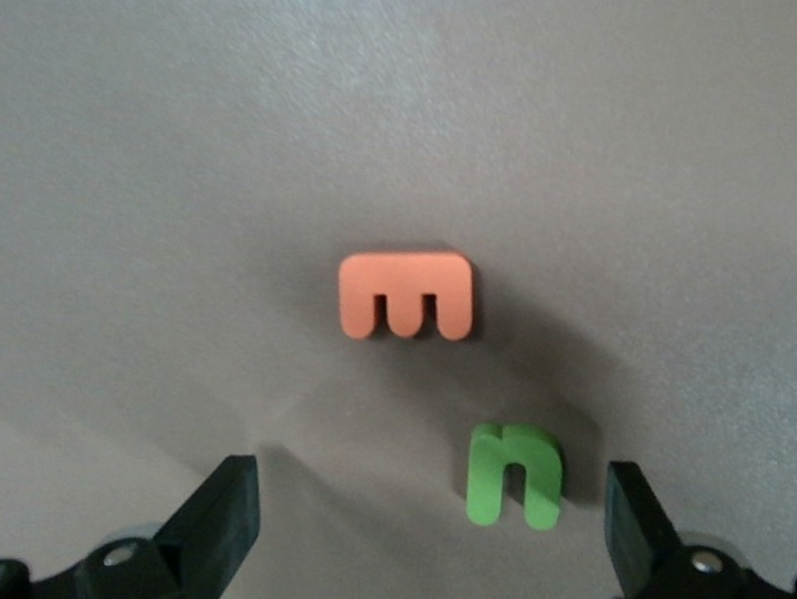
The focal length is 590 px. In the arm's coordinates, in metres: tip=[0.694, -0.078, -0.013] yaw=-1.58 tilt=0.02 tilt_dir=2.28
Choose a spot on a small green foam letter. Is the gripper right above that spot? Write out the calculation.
Small green foam letter: pixel (486, 479)
Spot straight below the gripper: (433, 488)
Error right in the image ≈ 0.015 m
Error up in the image ≈ 0.010 m
Image right, in the arm's axes = (cos(yaw), sin(yaw)) = (cos(-1.58), sin(-1.58)) = (-0.009, -1.000)
Image up, in the arm's axes = (-sin(yaw), cos(yaw)) = (1.000, -0.009)
Move = error right × image right + error up × image up = 0.015 × (-0.009, -1.000) + 0.010 × (1.000, -0.009) = (0.010, -0.015) m
New position = tip + move = (0.694, -0.078) + (0.010, -0.015) = (0.704, -0.093) m
Length of the move = √(0.010² + (-0.015)²) = 0.018 m
Lined up (within 0.02 m)? 0.018 < 0.02, so yes
